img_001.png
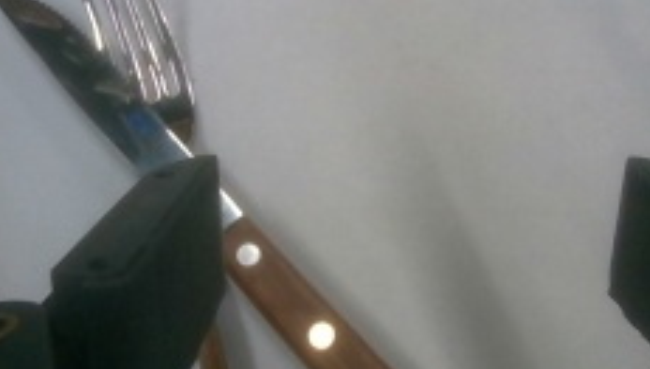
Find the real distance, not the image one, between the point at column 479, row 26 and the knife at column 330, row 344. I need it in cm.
~9.8 centimetres
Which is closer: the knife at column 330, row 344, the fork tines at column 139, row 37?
the knife
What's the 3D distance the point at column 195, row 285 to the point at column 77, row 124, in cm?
~11.5 centimetres
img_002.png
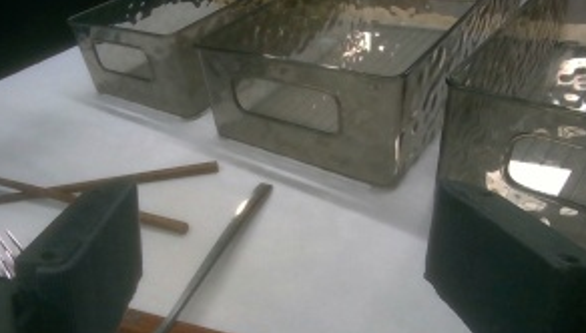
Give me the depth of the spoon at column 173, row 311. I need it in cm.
~20.4 centimetres
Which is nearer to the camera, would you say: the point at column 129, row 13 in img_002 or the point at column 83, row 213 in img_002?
the point at column 83, row 213 in img_002
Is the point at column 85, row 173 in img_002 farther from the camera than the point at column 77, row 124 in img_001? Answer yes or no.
yes
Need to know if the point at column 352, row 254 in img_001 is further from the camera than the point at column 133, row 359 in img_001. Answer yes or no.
yes
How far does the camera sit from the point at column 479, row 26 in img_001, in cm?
~17.4 centimetres
